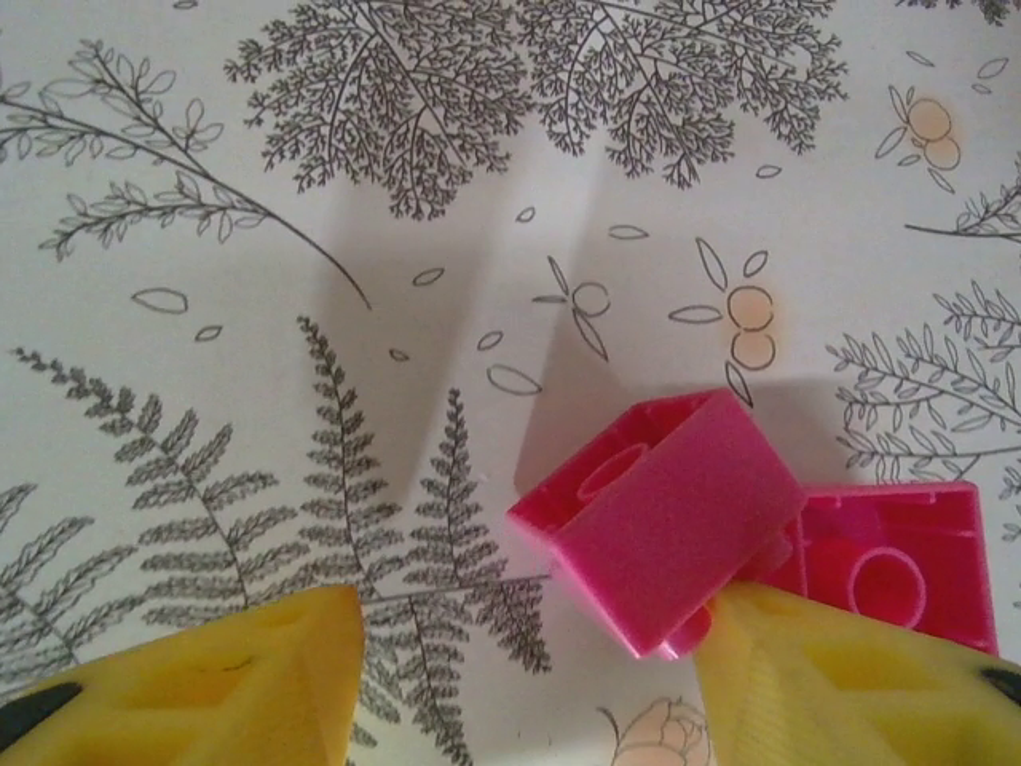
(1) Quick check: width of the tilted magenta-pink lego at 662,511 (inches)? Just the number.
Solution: 1.2
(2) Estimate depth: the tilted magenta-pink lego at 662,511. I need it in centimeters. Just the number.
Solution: 7.7
